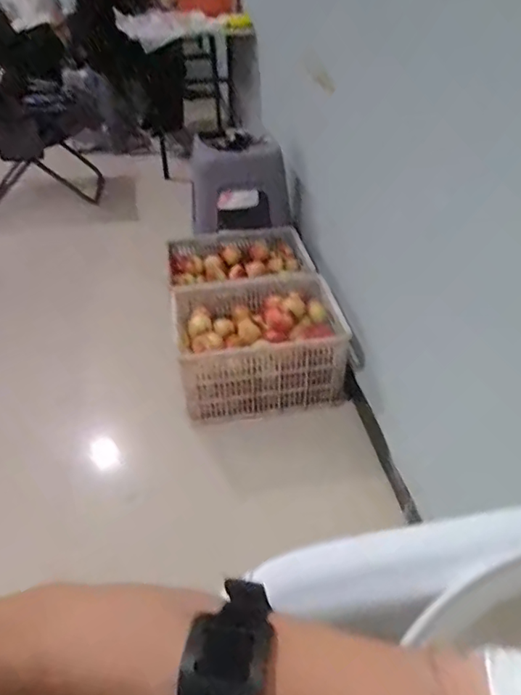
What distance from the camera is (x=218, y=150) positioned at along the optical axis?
1770mm

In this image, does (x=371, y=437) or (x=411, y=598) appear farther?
(x=371, y=437)

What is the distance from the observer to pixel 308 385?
146.4 centimetres

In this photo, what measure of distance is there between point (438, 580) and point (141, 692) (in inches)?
6.85

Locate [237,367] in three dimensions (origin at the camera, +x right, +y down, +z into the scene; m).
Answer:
(-0.061, 0.054, 1.371)

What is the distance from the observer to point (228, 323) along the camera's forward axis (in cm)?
153.1

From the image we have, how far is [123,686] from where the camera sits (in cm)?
22.5

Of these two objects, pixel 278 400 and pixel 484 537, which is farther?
pixel 278 400

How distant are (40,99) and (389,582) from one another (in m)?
2.422

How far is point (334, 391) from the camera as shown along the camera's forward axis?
148.6 cm

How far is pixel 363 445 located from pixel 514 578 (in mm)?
1265

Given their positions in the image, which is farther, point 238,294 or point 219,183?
point 219,183

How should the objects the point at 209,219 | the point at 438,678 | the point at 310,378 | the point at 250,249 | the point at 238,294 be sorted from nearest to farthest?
the point at 438,678
the point at 310,378
the point at 238,294
the point at 250,249
the point at 209,219

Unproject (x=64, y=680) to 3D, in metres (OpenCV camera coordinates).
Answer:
(-0.084, 0.142, 0.218)

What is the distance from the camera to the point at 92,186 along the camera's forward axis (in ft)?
8.774

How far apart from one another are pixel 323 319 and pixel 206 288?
37.4cm

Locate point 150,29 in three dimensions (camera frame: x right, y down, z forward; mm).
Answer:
(-499, -1444, 2318)

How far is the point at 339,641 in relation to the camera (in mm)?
226

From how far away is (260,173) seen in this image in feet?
6.149

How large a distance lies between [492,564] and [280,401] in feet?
3.864

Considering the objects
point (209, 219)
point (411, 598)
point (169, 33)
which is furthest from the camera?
point (169, 33)

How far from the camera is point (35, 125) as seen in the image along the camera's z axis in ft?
7.905

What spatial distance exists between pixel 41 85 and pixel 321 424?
177.3 centimetres
